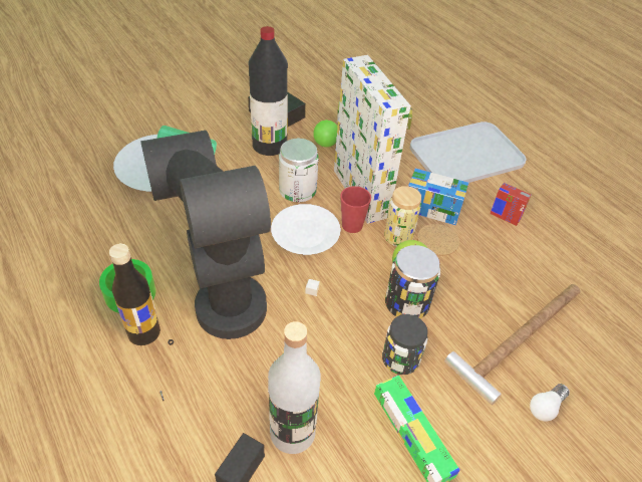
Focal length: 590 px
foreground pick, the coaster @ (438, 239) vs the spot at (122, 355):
the spot at (122, 355)
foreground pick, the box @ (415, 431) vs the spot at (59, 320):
the box @ (415, 431)
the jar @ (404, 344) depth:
100.9 cm
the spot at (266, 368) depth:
107.6 cm
